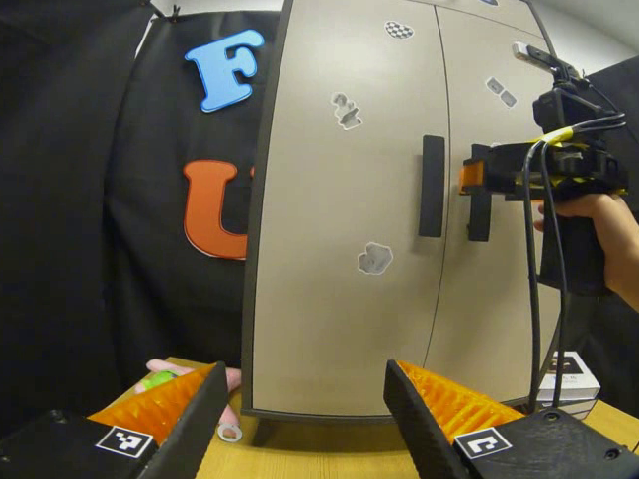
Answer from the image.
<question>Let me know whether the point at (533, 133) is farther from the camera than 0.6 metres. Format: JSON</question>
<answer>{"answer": false}</answer>
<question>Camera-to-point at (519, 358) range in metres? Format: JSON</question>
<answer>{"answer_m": 0.423}</answer>
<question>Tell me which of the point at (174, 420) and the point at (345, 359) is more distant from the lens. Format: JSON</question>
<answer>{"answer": "point at (345, 359)"}</answer>
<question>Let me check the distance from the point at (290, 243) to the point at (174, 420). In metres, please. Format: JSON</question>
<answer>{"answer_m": 0.312}</answer>
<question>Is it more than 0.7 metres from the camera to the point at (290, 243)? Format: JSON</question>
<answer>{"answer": false}</answer>
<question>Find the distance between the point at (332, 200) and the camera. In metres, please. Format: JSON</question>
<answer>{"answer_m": 0.387}</answer>
